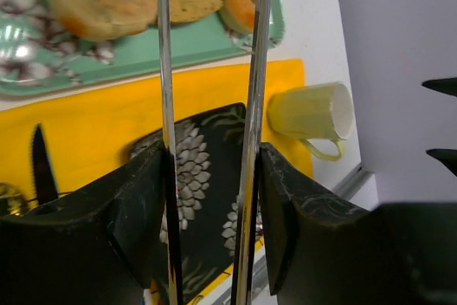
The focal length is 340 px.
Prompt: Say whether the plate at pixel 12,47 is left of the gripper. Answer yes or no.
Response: yes

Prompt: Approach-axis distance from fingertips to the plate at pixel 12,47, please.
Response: Around 12.7 centimetres to go.

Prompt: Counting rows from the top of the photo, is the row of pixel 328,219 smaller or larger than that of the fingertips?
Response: The row number is larger for pixel 328,219.

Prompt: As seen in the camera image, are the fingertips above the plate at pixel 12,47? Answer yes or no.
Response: No.

